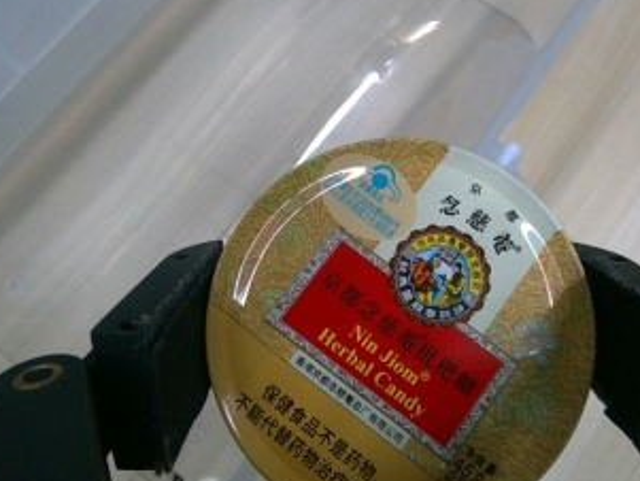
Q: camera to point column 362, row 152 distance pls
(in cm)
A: 8.2 centimetres
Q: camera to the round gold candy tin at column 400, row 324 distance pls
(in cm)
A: 7.9 centimetres
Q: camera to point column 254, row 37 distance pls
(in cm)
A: 26.4 centimetres
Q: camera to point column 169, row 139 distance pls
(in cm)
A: 25.5 centimetres
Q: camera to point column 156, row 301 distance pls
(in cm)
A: 7.6 centimetres
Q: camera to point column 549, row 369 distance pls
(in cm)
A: 7.6 centimetres
